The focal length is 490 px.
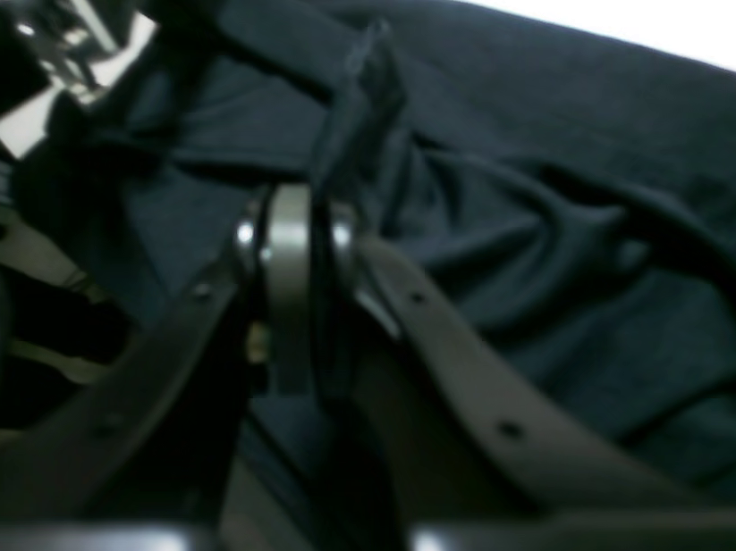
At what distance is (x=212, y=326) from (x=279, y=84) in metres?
0.17

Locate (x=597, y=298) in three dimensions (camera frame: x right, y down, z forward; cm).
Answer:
(7.2, 0.7, 16.5)

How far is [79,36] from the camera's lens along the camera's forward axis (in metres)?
0.17

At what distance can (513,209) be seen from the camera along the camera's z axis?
17.3 cm

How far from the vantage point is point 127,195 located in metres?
0.23

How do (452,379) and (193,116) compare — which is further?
(193,116)

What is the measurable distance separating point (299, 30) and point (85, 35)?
0.293ft

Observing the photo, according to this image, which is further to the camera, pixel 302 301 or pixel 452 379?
pixel 302 301

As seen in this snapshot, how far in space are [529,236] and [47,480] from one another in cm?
15.5

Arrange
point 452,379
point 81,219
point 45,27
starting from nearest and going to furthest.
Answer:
1. point 452,379
2. point 45,27
3. point 81,219

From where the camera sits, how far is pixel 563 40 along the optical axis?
0.624 feet

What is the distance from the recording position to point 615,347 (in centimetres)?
16.2

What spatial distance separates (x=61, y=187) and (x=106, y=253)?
5.2 centimetres

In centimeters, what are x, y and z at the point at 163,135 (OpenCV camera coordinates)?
(-10.1, -6.9, 23.0)

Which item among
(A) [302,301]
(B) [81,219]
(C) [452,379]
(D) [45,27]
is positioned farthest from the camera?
(B) [81,219]

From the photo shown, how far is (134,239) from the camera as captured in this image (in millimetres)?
223

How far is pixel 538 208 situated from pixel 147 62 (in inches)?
8.26

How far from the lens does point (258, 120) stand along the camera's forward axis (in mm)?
219

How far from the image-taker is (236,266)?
0.09 metres

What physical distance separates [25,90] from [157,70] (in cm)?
7.4

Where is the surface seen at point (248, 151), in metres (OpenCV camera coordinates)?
(-0.054, -0.056, 0.213)

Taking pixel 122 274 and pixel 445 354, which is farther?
pixel 122 274

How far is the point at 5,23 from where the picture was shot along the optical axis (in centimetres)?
16.4
